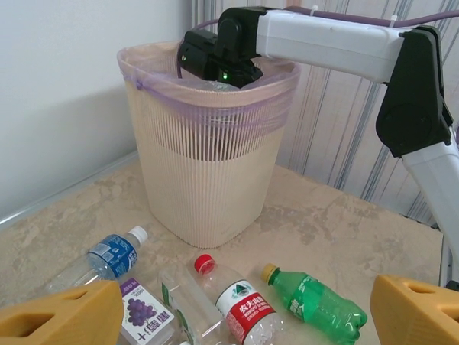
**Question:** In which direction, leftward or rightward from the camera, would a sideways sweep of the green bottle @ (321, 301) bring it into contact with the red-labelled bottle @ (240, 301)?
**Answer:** leftward

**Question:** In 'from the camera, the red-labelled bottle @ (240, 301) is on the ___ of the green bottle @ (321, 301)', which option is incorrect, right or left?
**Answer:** right

